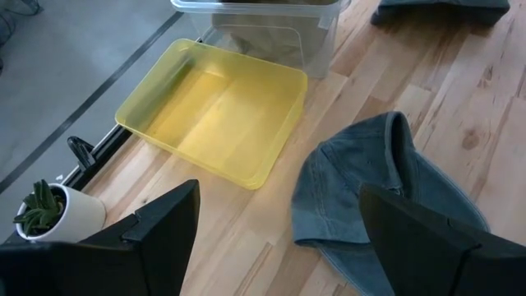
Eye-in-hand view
1. Facing the same way as the lens, would the grey hat at pixel (x=370, y=155) be off to your left or right?
Options: left | right
right
2. If the next step is grabbing the grey hat at pixel (x=370, y=155), which way, left or right in the camera image, should the gripper head?
Options: right | left
right
